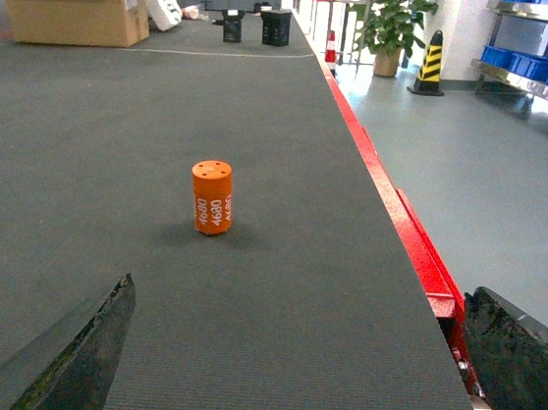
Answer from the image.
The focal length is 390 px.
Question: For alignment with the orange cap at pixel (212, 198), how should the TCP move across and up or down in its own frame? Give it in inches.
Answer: Move 2.3 in left and 6.6 in down.

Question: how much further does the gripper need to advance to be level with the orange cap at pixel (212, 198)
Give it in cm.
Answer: Estimated 29.7 cm.

